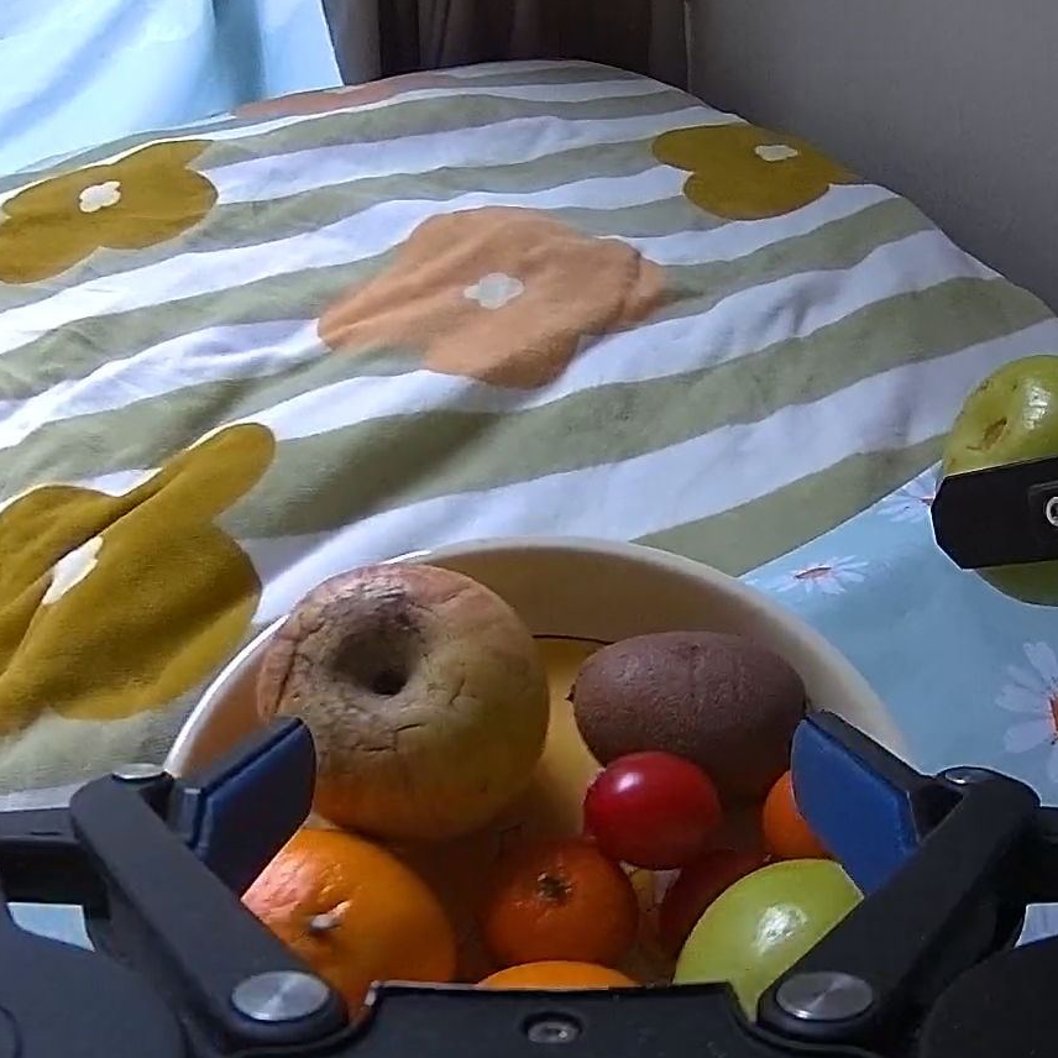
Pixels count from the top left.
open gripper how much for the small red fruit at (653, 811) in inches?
roughly 1.2 inches
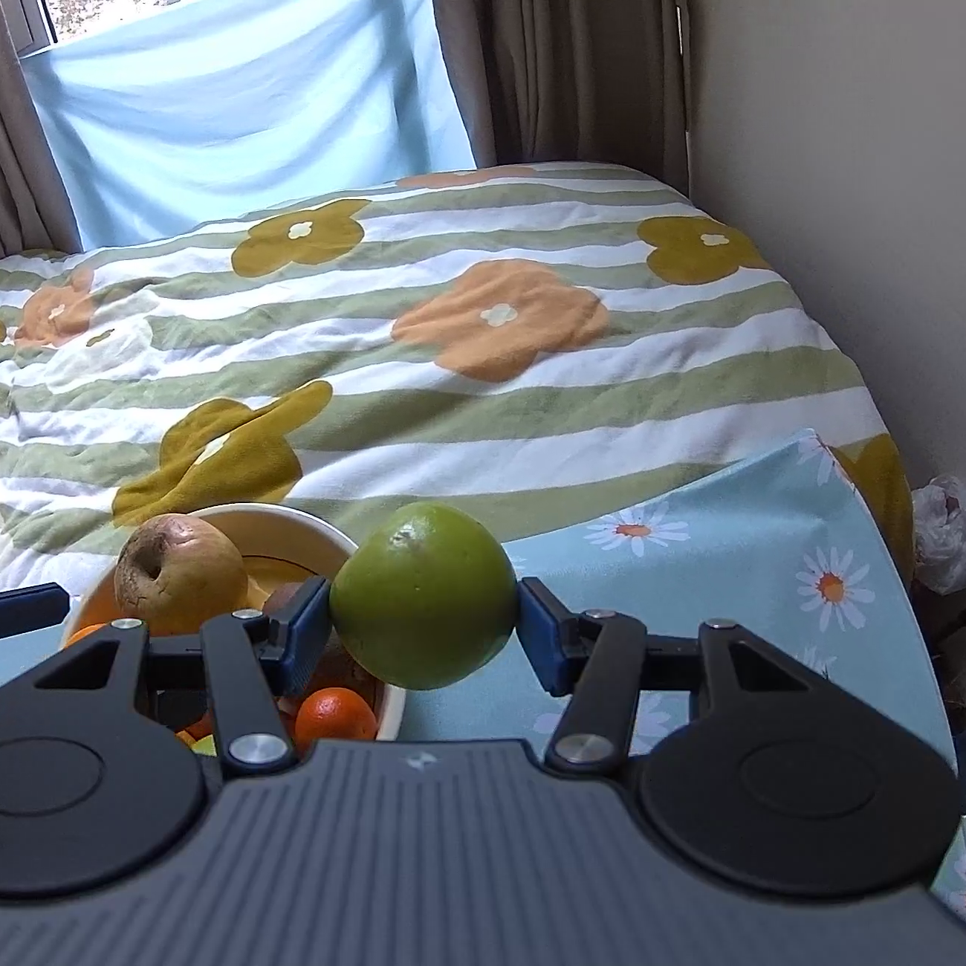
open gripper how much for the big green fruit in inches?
roughly 1.7 inches
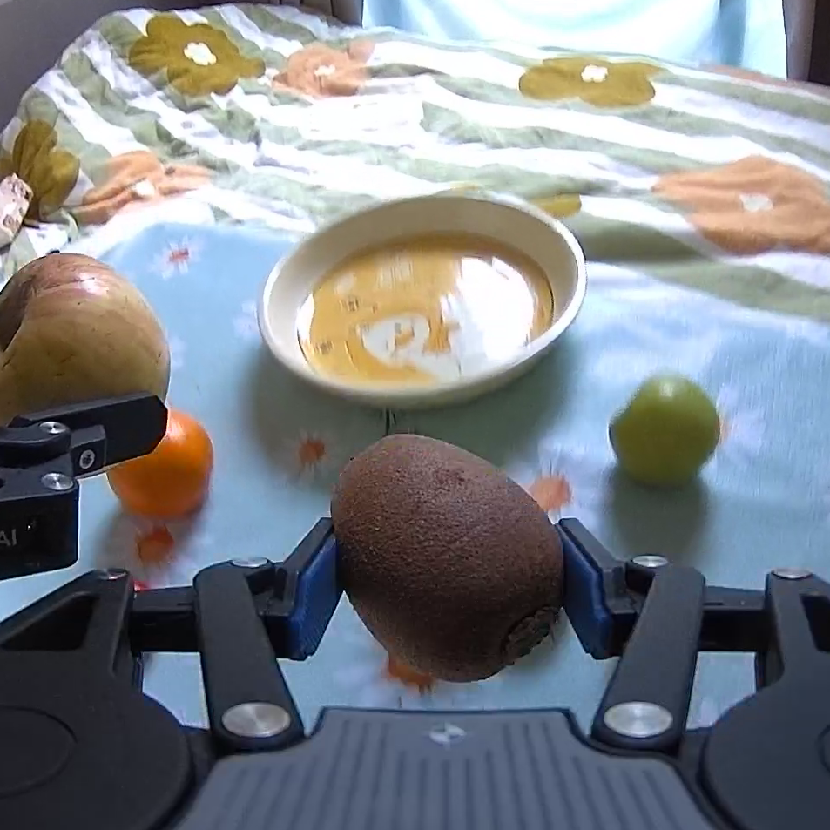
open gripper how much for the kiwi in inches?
roughly 1.6 inches
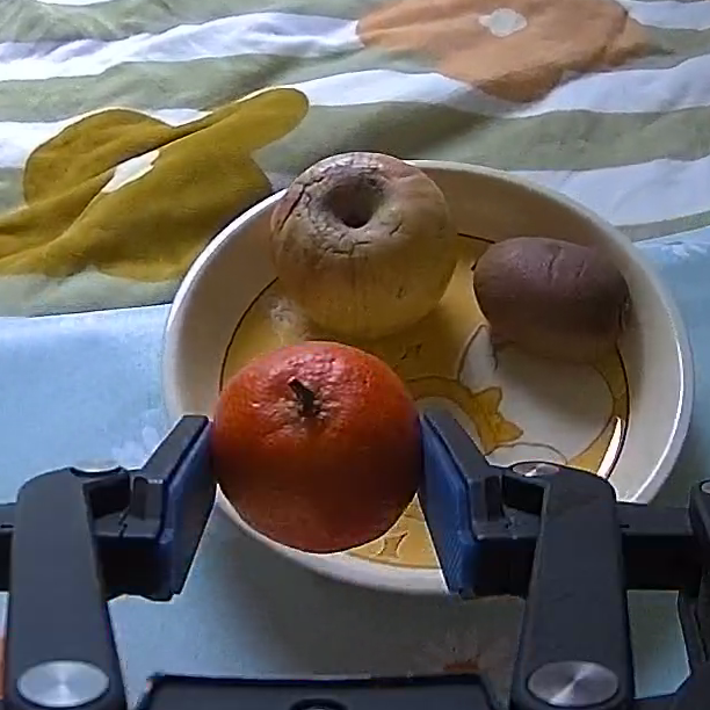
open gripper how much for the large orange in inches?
roughly 1.3 inches
